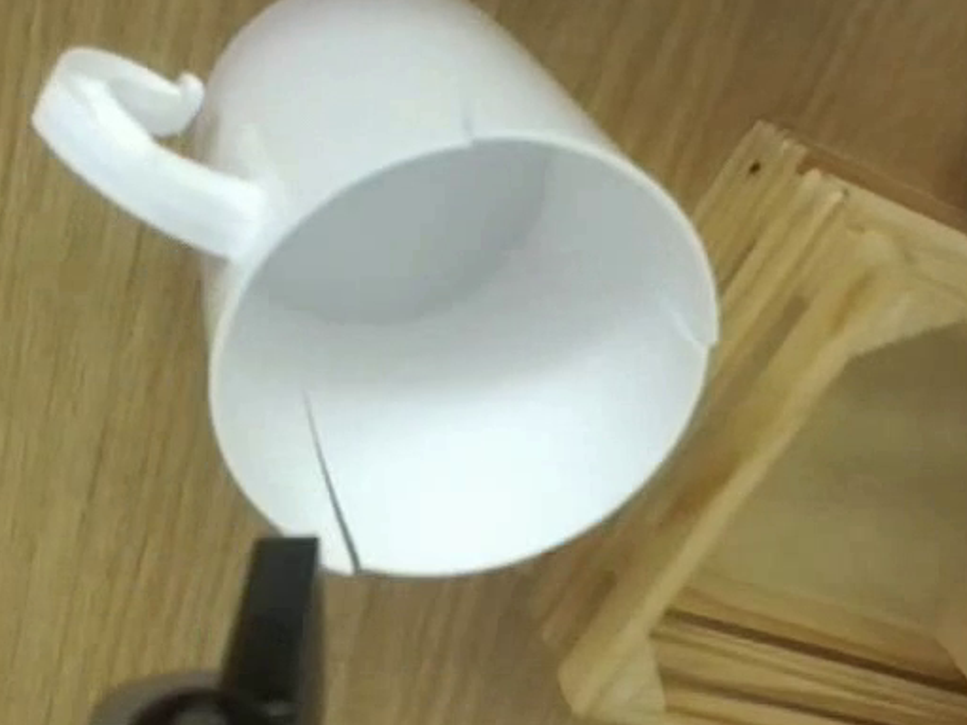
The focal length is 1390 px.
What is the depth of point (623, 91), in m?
0.261
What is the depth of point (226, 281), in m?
0.185
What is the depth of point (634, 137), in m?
0.267
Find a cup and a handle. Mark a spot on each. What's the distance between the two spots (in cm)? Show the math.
Cup: at (462, 309), depth ~ 26.1 cm
Handle: at (110, 106), depth ~ 18.2 cm
Gap in the image plane ~ 5.1 cm
Depth gap = 26.1 - 18.2 = 7.9 cm
Total distance = sqrt(gap in the image plane**2 + depth gap**2) = sqrt(5.1**2 + 7.9**2) = 9.4 cm
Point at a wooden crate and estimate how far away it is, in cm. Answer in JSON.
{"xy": [807, 608], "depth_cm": 35.9}
